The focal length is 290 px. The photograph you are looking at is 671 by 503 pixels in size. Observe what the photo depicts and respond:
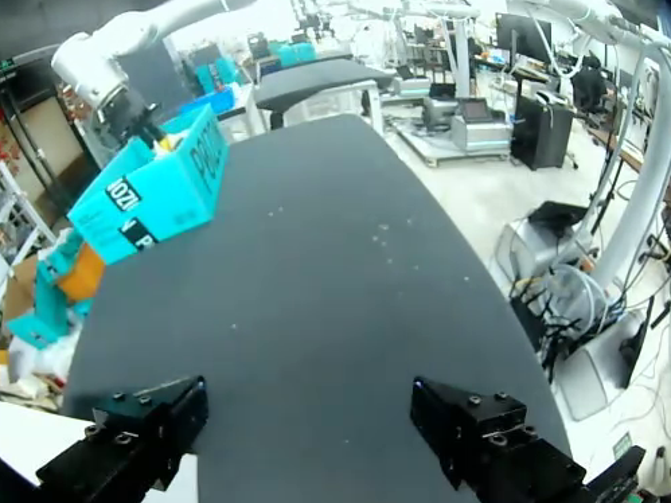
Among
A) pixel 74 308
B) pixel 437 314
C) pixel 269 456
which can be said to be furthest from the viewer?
pixel 74 308

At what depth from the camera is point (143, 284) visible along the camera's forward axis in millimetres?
415

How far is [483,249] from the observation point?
1.29m

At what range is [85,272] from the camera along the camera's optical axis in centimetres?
114.3

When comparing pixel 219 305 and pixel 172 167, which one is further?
pixel 172 167

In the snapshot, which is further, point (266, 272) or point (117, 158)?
point (117, 158)

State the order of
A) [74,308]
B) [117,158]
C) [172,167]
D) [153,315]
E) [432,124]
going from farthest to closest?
[432,124]
[74,308]
[117,158]
[172,167]
[153,315]

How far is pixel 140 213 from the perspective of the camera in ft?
1.43

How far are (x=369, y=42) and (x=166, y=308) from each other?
5.18 m

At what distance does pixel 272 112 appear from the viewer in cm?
133.6

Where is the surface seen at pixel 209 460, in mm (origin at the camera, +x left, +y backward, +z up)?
(125, -209, -210)

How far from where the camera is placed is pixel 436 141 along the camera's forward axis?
6.558 ft

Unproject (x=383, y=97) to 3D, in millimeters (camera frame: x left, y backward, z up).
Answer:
(-599, -2976, 1820)

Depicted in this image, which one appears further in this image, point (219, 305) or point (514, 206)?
point (514, 206)

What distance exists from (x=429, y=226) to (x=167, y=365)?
0.41m

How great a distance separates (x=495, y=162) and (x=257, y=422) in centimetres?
228.8

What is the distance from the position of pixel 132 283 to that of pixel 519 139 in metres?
2.47

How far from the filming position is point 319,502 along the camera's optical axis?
0.18 meters

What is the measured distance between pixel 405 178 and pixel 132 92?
57.1 cm

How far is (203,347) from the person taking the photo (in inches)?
12.19

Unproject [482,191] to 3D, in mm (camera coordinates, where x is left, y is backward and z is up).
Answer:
(-945, -1637, 403)

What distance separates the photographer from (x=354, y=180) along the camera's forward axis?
51.1 centimetres

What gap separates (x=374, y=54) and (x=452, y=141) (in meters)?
3.28
